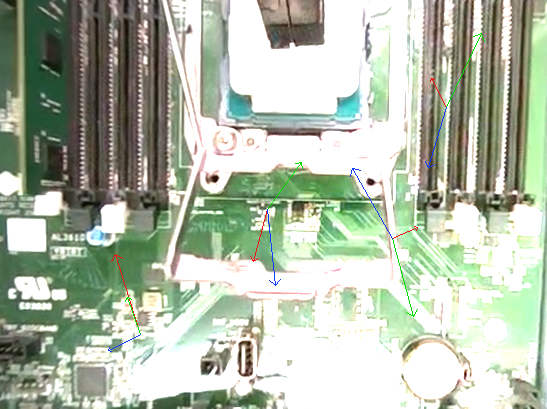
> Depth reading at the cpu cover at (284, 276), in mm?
198 millimetres
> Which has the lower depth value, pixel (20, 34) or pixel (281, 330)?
Pixel (20, 34)
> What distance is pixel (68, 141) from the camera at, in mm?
197 millimetres
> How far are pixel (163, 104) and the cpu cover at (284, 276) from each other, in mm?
73 millimetres
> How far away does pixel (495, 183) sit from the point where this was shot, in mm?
188 millimetres
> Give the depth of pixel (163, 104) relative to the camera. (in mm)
200 millimetres
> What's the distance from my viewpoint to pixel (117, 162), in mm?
200 millimetres
